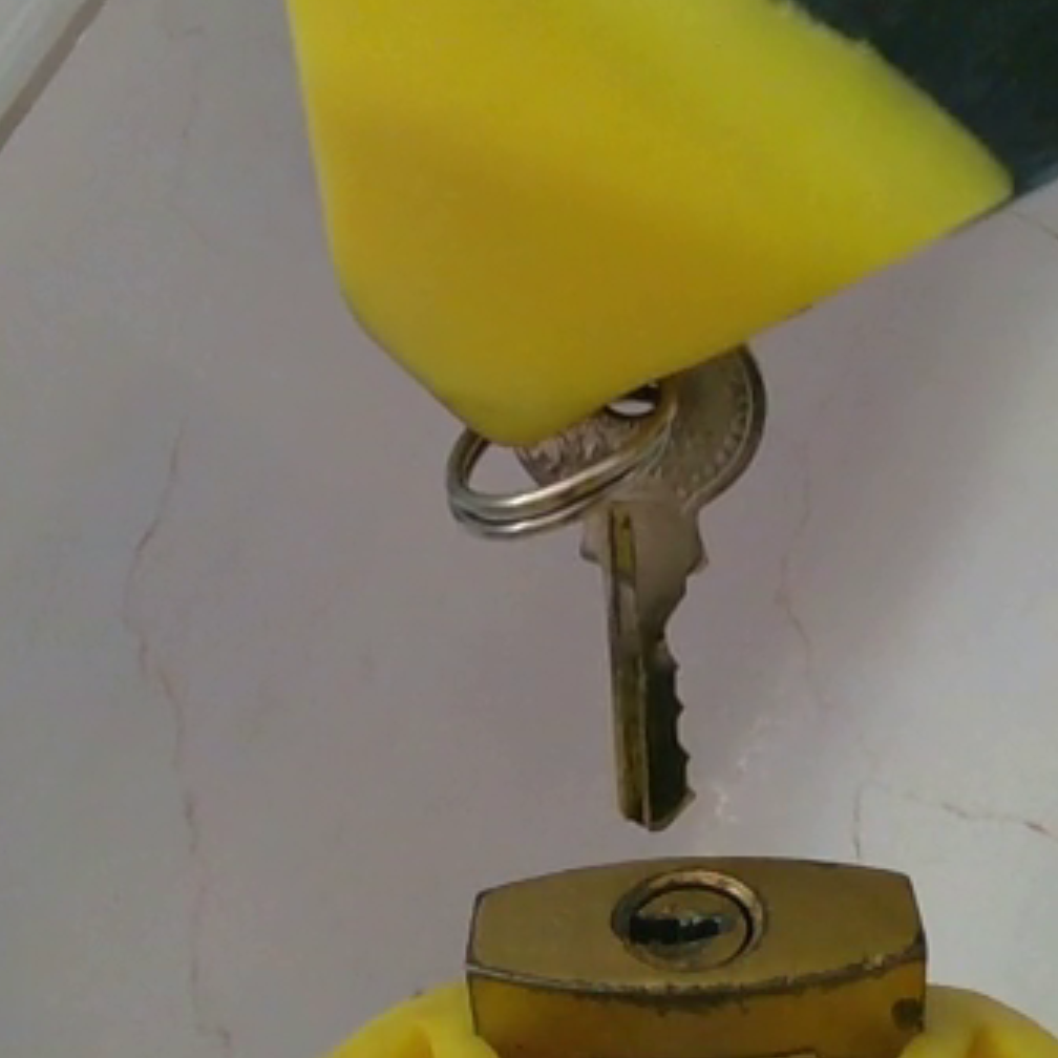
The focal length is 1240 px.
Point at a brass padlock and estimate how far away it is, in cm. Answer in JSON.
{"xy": [697, 1024], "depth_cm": 8.0}
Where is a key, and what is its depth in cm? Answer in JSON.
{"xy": [640, 530], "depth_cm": 7.9}
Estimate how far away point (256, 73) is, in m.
0.468
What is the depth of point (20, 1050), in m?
0.308
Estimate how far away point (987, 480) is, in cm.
26.8
